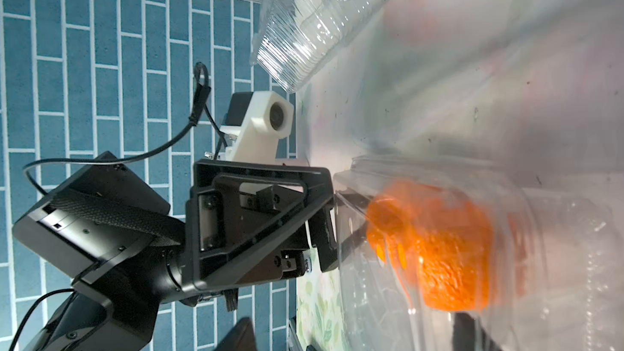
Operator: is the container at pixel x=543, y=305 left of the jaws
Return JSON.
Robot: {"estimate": false}
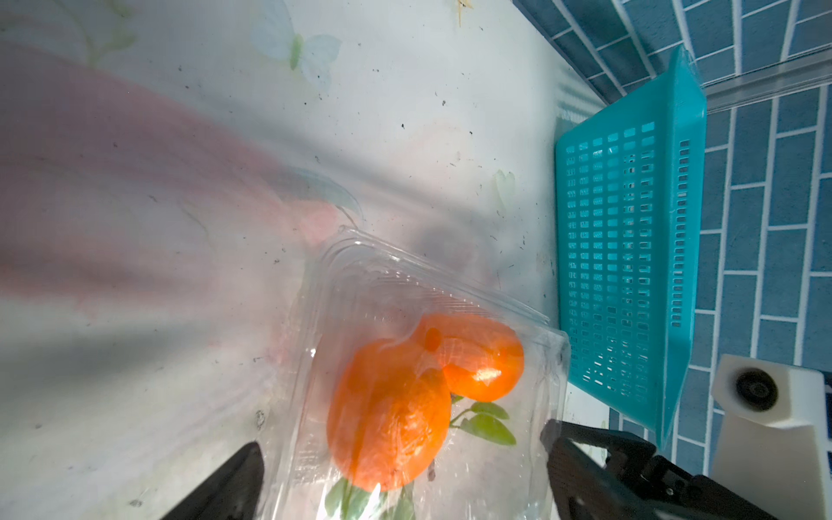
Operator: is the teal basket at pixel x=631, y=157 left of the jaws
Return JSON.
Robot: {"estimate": false}
